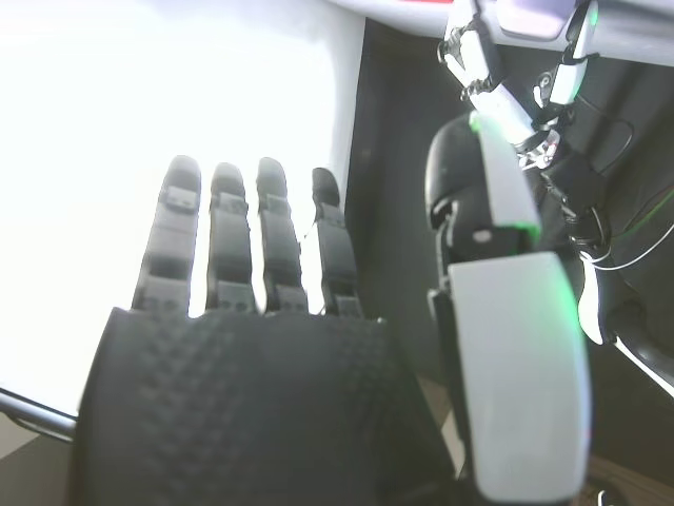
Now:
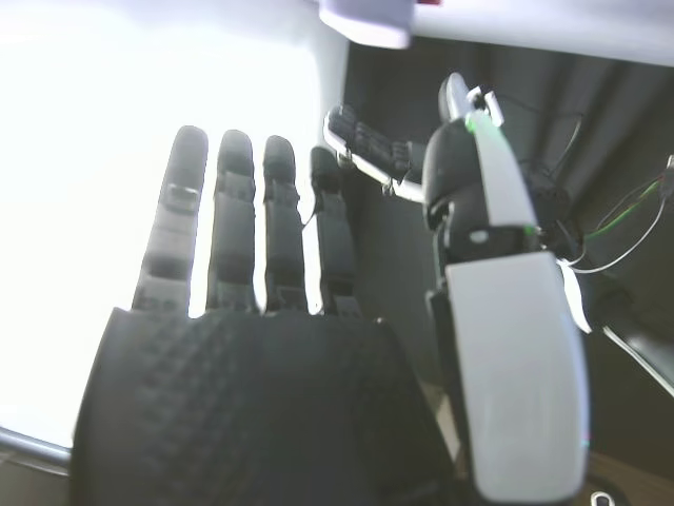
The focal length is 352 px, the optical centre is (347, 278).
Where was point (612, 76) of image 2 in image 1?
[628, 78]
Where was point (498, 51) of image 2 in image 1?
[514, 52]
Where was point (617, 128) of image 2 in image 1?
[633, 130]
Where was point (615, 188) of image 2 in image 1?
[630, 190]
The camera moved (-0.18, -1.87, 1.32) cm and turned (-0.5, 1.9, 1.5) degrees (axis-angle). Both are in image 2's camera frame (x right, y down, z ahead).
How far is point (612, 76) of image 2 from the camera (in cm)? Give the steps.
In image 1: (628, 78)
Lens distortion: too large to triangulate
Estimated depth ≈ 75.2 cm
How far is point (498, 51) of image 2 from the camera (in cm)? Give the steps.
In image 1: (514, 52)
Lens distortion: small
Corrected for the turn = (514, 52) rotated by (0.5, -1.9, -1.5) degrees = (495, 47)
Shift in y = 47 − 51 = -4 px, too small to triangulate
Estimated depth ≈ 81.8 cm
